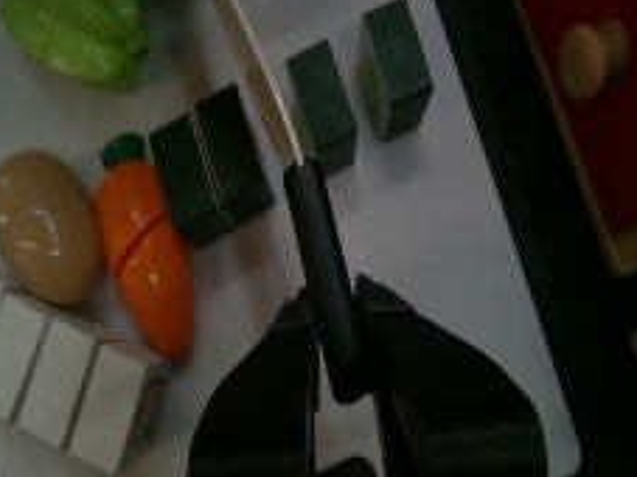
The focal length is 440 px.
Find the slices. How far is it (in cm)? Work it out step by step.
Location: (321, 102)
Endpoints: (301, 113), (348, 102)
Span in pixels = √((348 - 301)² + (113 - 102)²) = 48 px
True span ≈ 2.2 cm
Distance = focal length × true span / span in pixels = 440 × 2.2 / 48 = 20.2 cm
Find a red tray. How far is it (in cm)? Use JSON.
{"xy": [621, 37], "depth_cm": 19.0}
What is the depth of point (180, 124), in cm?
21.2
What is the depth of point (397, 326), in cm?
10.5
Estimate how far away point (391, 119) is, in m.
0.224
